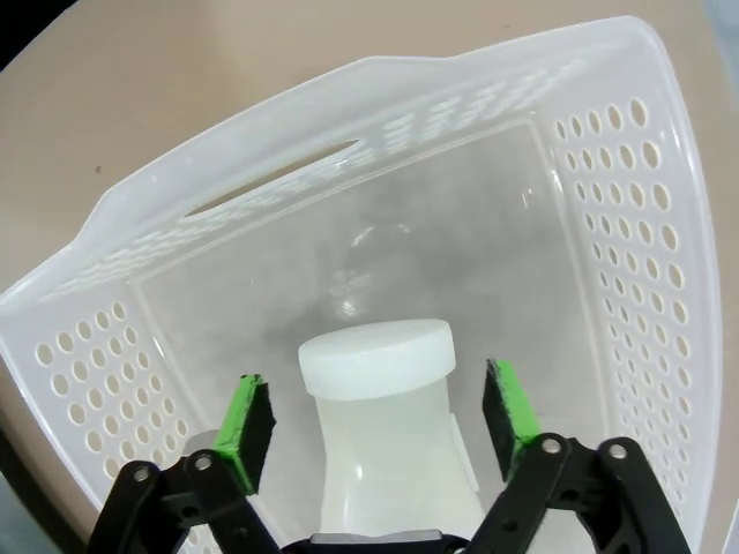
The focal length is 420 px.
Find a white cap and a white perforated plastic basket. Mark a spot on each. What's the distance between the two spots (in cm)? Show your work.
White cap: pixel (373, 360), depth ≈ 12.0 cm
White perforated plastic basket: pixel (509, 191), depth ≈ 15.6 cm
Gap across the image ≈ 8.0 cm
Depth gap = 15.6 - 12.0 = 3.6 cm
Straight-line distance = sqrt(gap across the image^2 + depth gap^2) = sqrt(8.0^2 + 3.6^2) = 8.8 cm
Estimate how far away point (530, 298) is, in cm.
16.6
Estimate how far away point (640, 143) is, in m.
0.095
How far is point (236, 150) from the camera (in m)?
0.086
